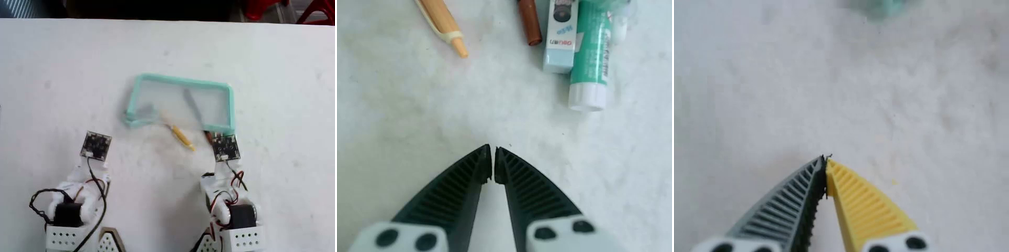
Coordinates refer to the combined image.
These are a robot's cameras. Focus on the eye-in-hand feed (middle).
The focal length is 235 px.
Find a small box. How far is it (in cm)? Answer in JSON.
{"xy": [561, 36], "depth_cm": 12.1}
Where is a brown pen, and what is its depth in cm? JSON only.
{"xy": [530, 23], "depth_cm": 13.1}
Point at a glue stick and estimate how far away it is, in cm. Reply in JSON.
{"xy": [593, 52], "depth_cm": 11.7}
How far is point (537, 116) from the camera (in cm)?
13.2
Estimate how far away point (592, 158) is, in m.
0.130
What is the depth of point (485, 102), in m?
0.134
